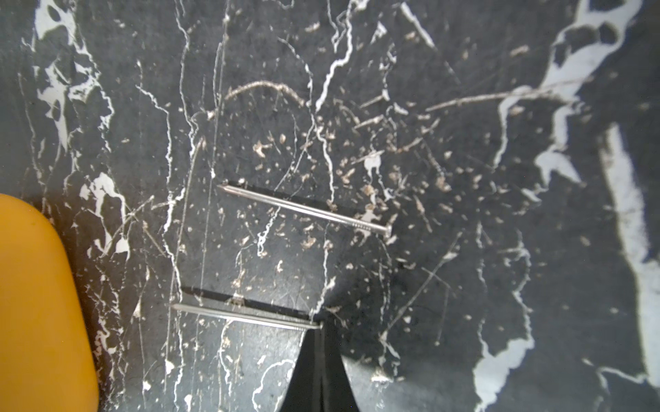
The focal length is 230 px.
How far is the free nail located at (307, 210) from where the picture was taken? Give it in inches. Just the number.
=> 3.7
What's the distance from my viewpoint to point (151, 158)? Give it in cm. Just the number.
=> 10.9
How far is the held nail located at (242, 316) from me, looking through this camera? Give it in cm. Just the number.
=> 10.8
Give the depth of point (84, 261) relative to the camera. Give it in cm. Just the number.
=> 12.8
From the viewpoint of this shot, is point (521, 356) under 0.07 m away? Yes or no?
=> no
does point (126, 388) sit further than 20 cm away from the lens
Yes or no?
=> no
